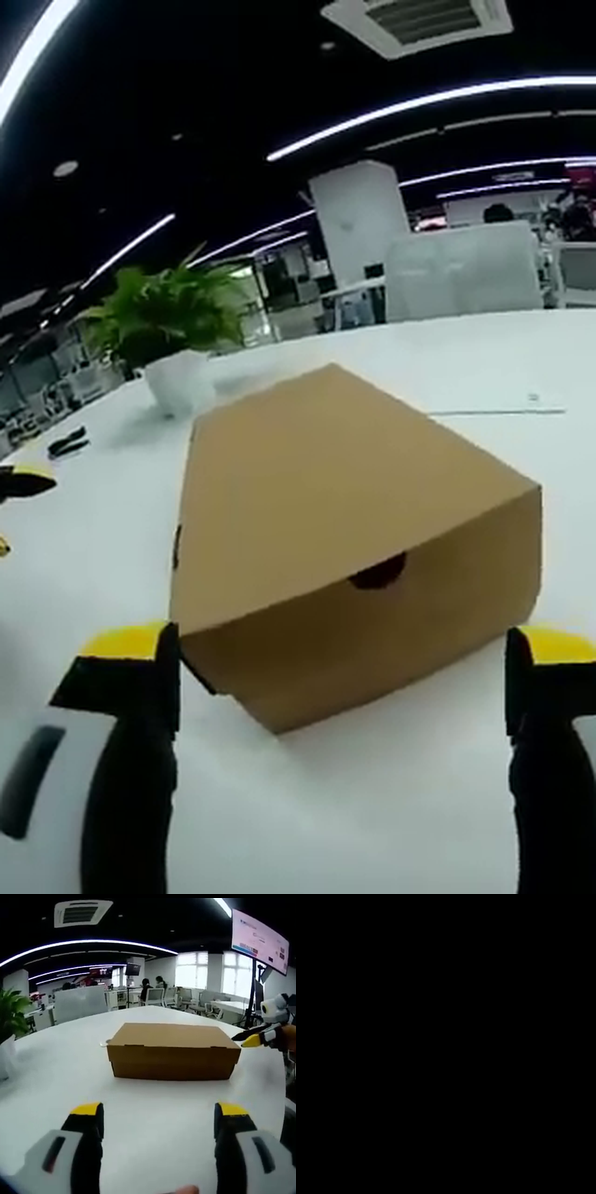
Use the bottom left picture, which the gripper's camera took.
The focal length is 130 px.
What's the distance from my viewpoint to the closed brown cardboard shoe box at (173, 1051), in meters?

0.259 meters

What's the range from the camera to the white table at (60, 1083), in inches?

10.9 inches

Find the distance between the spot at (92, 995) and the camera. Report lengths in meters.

1.000 meters

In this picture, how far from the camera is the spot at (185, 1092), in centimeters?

26.2 centimeters

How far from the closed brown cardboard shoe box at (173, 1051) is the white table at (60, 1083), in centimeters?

29.4 centimeters

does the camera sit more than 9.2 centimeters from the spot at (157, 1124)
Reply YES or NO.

YES

